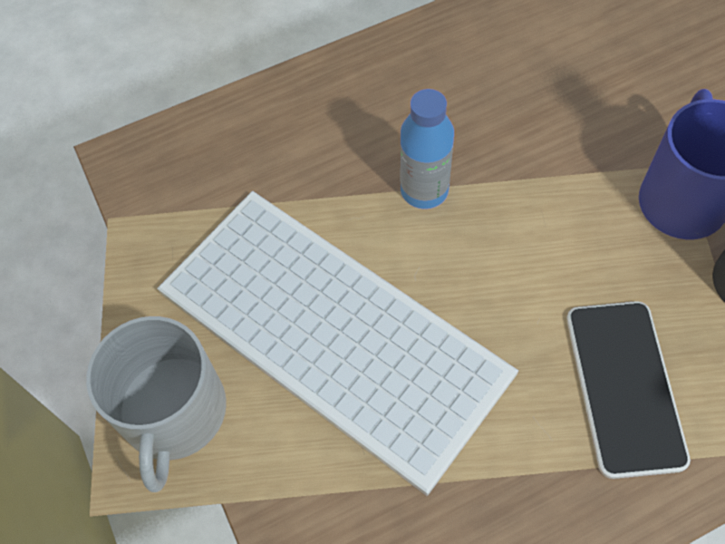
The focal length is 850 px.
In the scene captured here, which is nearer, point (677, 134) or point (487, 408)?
point (487, 408)

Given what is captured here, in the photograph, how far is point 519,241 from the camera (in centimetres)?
79.0

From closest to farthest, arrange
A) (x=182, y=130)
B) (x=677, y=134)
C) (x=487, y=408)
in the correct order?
1. (x=487, y=408)
2. (x=677, y=134)
3. (x=182, y=130)

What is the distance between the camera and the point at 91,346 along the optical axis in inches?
59.56

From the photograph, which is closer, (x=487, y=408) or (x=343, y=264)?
(x=487, y=408)

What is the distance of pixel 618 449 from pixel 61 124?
4.630 ft

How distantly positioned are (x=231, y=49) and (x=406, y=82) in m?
1.03

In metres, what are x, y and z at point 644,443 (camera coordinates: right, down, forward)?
(0.229, 0.139, 0.690)

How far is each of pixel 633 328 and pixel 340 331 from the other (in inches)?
9.98

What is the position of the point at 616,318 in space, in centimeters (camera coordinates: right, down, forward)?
(22.1, 4.1, 74.2)

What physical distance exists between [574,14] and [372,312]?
0.42 meters

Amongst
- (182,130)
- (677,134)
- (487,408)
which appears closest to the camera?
(487,408)

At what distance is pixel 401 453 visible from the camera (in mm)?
685

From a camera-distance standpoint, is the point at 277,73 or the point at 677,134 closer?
the point at 677,134

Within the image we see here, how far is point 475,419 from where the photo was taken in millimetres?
699

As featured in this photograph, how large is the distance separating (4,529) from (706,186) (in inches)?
30.20

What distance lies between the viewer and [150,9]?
1882 mm

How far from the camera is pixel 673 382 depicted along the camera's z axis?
0.72 metres

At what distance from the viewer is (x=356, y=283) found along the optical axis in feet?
2.50

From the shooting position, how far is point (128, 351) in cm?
70.0

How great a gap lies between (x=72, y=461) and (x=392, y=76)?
807 millimetres

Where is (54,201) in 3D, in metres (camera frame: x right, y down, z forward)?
(-0.599, -0.137, 1.658)

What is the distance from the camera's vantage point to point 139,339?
2.283 feet
